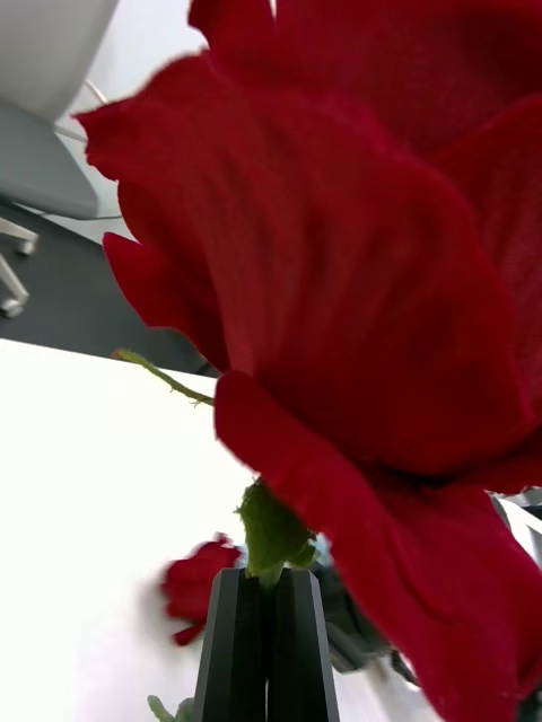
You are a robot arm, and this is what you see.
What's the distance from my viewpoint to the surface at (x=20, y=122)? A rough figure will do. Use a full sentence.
In this image, the depth of the surface at (x=20, y=122) is roughly 132 cm.
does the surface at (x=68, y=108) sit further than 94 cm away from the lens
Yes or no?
Yes
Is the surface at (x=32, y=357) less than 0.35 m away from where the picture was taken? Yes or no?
No
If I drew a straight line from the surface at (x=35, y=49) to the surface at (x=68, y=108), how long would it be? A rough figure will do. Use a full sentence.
A straight line from the surface at (x=35, y=49) to the surface at (x=68, y=108) would be 17 cm long.
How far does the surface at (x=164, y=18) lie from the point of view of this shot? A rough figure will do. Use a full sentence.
From the viewpoint of this photo, the surface at (x=164, y=18) is 130 cm away.
